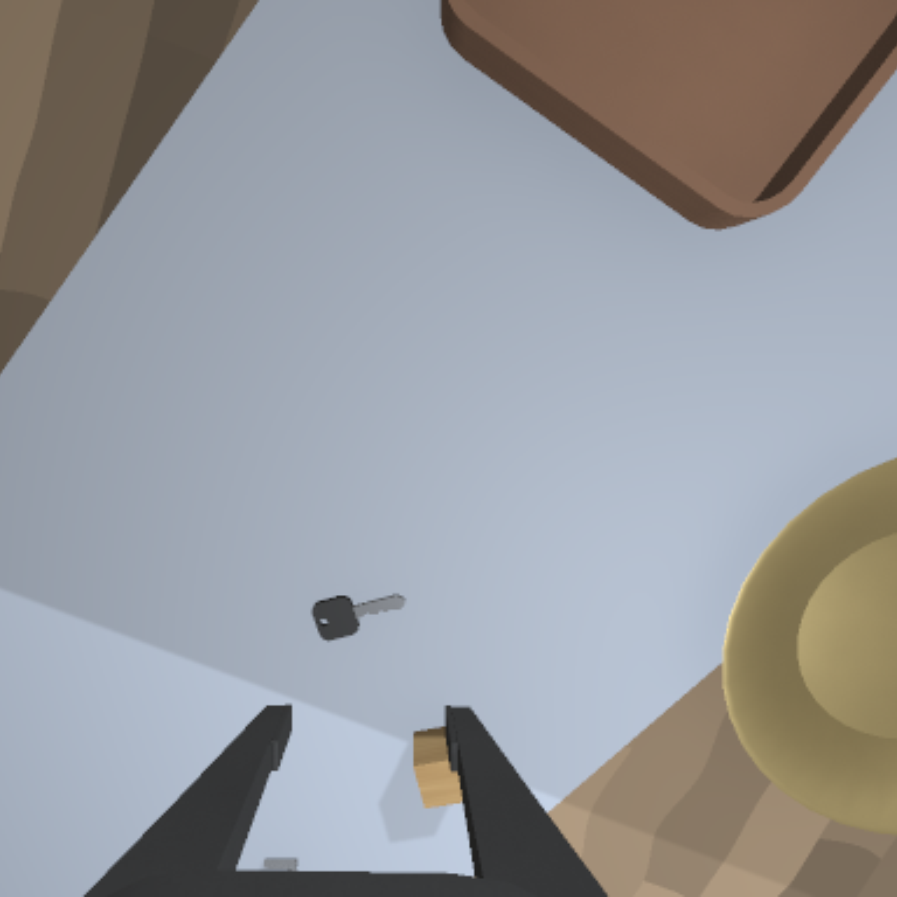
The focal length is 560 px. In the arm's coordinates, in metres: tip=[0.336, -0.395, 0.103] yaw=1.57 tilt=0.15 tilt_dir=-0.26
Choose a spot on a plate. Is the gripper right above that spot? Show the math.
Plate: pixel (865, 645)
Spot straight below the gripper: (386, 586)
Gap right in the image ~ 0.206 m
Gap up in the image ~ -0.023 m
Image right, in the arm's axes = (cos(yaw), sin(yaw)) = (cos(1.57), sin(1.57)) = (0.001, 1.000)
Image up, in the arm's axes = (-sin(yaw), cos(yaw)) = (-1.000, 0.001)
Move = gap right * image right + gap up * image up = 0.206 * (0.001, 1.000) + (-0.023) * (-1.000, 0.001) = (0.023, 0.206) m
Target = tip + move = (0.336, -0.395) + (0.023, 0.206) = (0.359, -0.189) m
Length of the move = sqrt(0.023**2 + 0.206**2) = 0.207 m
Lined up (within 0.02 m)? 0.207 >= 0.02, so no
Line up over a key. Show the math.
Key: pixel (349, 615)
Spot straight below the gripper: (386, 586)
Gap right in the image ~ -0.017 m
Gap up in the image ~ -0.013 m
Image right, in the arm's axes = (cos(yaw), sin(yaw)) = (cos(1.57), sin(1.57)) = (0.001, 1.000)
Image up, in the arm's axes = (-sin(yaw), cos(yaw)) = (-1.000, 0.001)
Move = gap right * image right + gap up * image up = -0.017 * (0.001, 1.000) + (-0.013) * (-1.000, 0.001) = (0.013, -0.017) m
Target = tip + move = (0.336, -0.395) + (0.013, -0.017) = (0.349, -0.412) m
Length of the move = sqrt(0.013**2 + (-0.017)**2) = 0.021 m
Already lined up (within 0.02 m)? 0.021 >= 0.02, so no
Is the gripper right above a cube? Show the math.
Cube: pixel (435, 769)
Spot straight below the gripper: (386, 586)
Gap right in the image ~ 0.022 m
Gap up in the image ~ -0.075 m
Image right, in the arm's axes = (cos(yaw), sin(yaw)) = (cos(1.57), sin(1.57)) = (0.001, 1.000)
Image up, in the arm's axes = (-sin(yaw), cos(yaw)) = (-1.000, 0.001)
Move = gap right * image right + gap up * image up = 0.022 * (0.001, 1.000) + (-0.075) * (-1.000, 0.001) = (0.075, 0.022) m
Target = tip + move = (0.336, -0.395) + (0.075, 0.022) = (0.411, -0.373) m
Length of the move = sqrt(0.075**2 + 0.022**2) = 0.078 m
Lined up (within 0.02 m)? 0.078 >= 0.02, so no
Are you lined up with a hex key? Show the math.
Hex key: pixel (281, 863)
Spot straight below the gripper: (386, 586)
Gap right in the image ~ -0.055 m
Gap up in the image ~ -0.149 m
Image right, in the arm's axes = (cos(yaw), sin(yaw)) = (cos(1.57), sin(1.57)) = (0.001, 1.000)
Image up, in the arm's axes = (-sin(yaw), cos(yaw)) = (-1.000, 0.001)
Move = gap right * image right + gap up * image up = -0.055 * (0.001, 1.000) + (-0.149) * (-1.000, 0.001) = (0.149, -0.055) m
Target = tip + move = (0.336, -0.395) + (0.149, -0.055) = (0.485, -0.450) m
Length of the move = sqrt(0.149**2 + (-0.055)**2) = 0.159 m
Lined up (within 0.02 m)? 0.159 >= 0.02, so no
